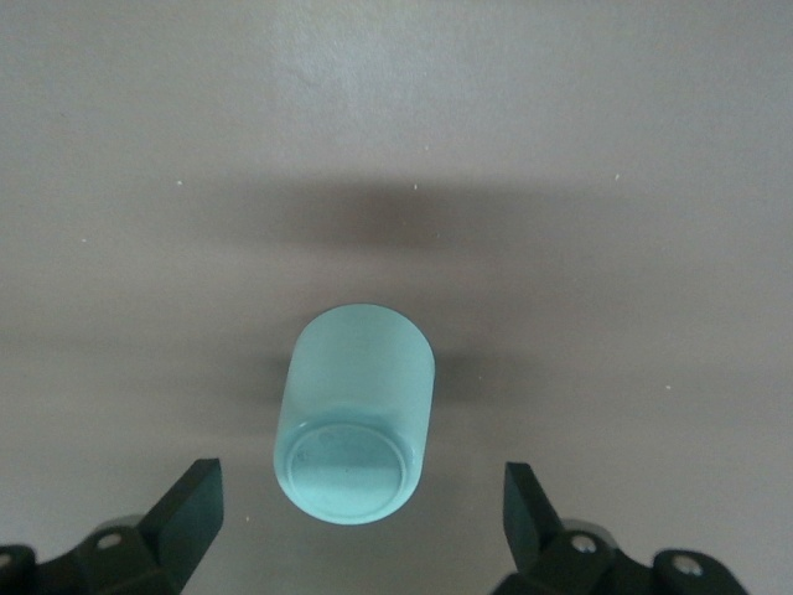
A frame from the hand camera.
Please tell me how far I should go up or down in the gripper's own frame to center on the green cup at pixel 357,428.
Up by 0.5 inches.
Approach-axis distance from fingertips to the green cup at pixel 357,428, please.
0.5 inches.
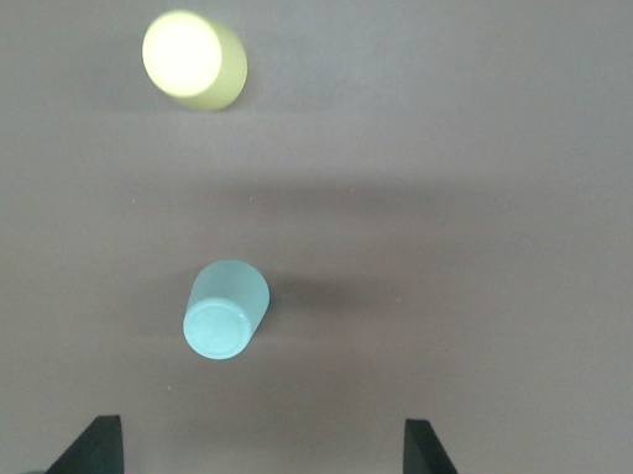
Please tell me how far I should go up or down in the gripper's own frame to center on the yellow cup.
Up by 6.9 inches.
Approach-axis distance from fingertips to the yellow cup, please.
7.5 inches.
